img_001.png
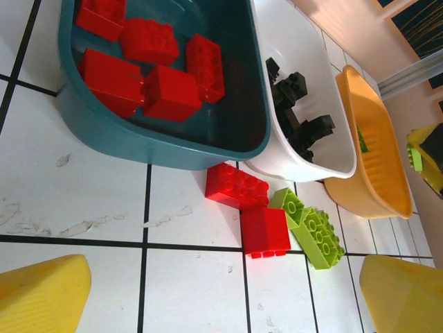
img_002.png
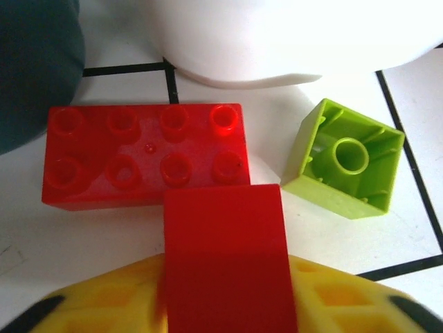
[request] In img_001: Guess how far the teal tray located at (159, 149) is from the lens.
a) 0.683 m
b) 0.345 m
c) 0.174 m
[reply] c) 0.174 m
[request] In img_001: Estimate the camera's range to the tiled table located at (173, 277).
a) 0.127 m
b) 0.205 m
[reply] b) 0.205 m
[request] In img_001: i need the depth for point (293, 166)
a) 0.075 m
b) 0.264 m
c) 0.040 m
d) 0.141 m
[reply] b) 0.264 m
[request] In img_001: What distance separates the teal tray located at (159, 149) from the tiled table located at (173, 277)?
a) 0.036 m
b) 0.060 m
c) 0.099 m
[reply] c) 0.099 m
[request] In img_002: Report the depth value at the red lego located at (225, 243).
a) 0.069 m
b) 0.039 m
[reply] a) 0.069 m
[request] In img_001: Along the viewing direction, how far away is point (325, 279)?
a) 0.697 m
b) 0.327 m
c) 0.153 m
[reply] b) 0.327 m
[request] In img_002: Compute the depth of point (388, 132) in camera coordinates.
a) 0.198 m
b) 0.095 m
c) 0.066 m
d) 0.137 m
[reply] b) 0.095 m
